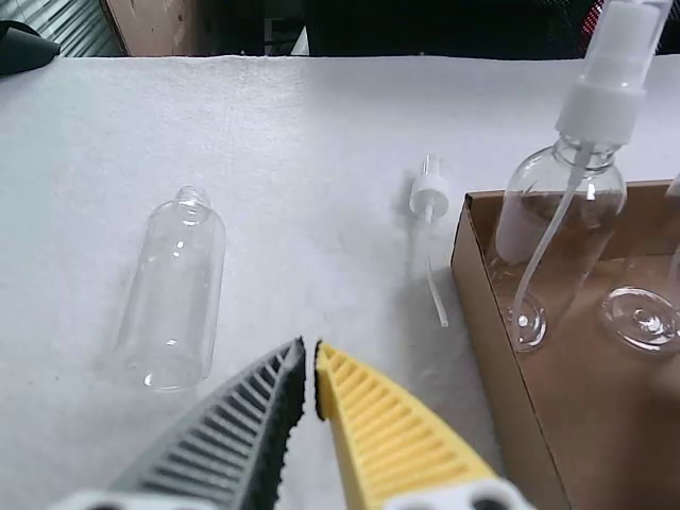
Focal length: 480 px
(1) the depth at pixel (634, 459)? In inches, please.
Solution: 7.7 in
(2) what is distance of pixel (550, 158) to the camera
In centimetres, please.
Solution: 17.2 cm
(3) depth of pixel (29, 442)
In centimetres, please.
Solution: 20.4 cm
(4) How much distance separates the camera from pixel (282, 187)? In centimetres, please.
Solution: 31.5 cm
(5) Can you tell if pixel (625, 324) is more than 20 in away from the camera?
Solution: no
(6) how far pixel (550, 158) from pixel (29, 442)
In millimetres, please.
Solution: 239 mm
